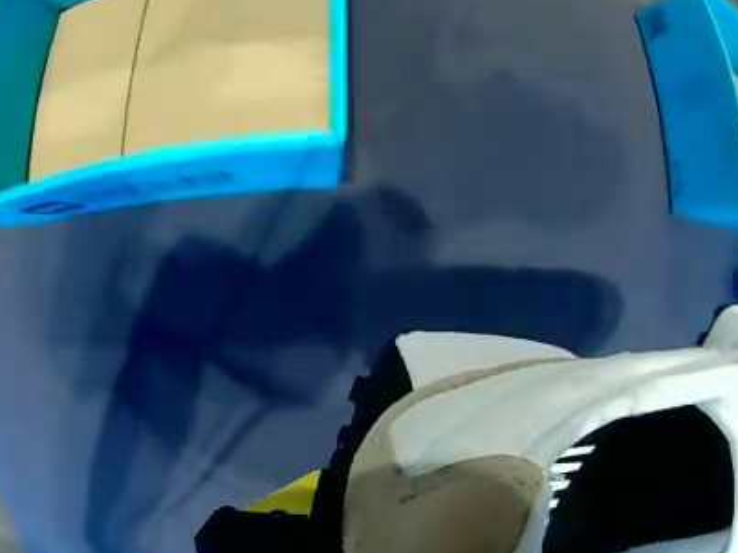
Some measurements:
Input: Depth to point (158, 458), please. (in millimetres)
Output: I'd say 348 millimetres.
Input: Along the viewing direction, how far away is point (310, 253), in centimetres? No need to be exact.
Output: Estimated at 35 centimetres.
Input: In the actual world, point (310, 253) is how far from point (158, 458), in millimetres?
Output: About 283 millimetres apart.
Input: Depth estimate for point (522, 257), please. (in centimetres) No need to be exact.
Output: Maybe 37 centimetres.
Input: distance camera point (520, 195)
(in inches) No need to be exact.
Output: It's about 14 inches away.
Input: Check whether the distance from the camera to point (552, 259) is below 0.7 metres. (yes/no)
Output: Yes.
